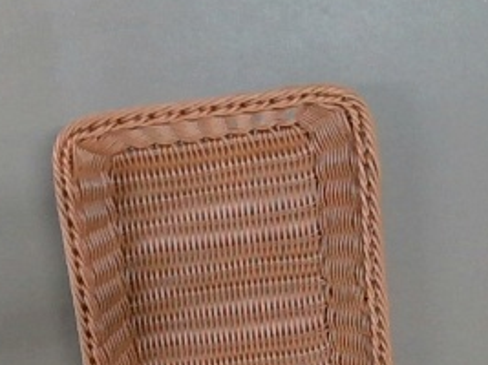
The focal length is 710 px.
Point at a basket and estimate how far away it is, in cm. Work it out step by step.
Position in the image: (220, 218)
Edge pixels: (79, 324), (385, 283)
Apparent size = √((385 − 79)² + (324 − 283)²) = 309 px
Real size ≈ 24.2 cm
Distance = focal length × real size ÷ apparent size = 710 × 24.2 ÷ 309 = 55.6 cm
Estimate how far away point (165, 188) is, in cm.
59.4
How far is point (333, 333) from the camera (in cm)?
61.0
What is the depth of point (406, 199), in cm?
59.5
